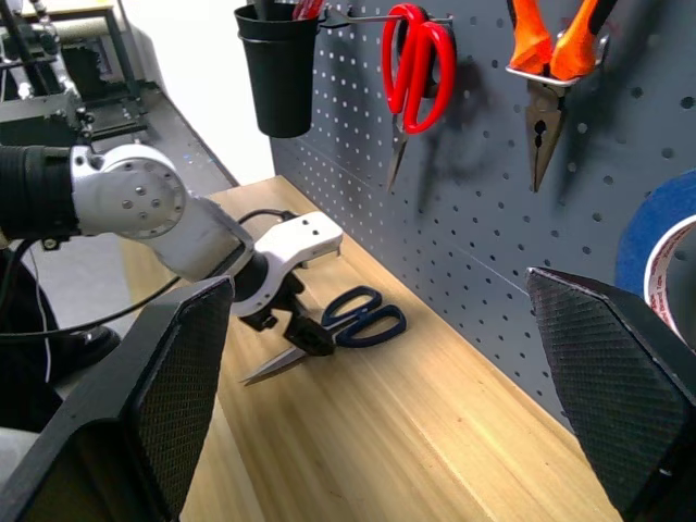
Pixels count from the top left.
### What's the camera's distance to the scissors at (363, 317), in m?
0.467m

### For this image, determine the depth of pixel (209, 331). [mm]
87mm

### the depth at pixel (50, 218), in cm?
28.0cm

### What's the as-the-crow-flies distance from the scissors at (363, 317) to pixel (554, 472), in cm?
22.4cm

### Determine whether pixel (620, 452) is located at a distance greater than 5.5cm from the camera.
Yes

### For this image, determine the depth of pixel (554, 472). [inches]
12.5in

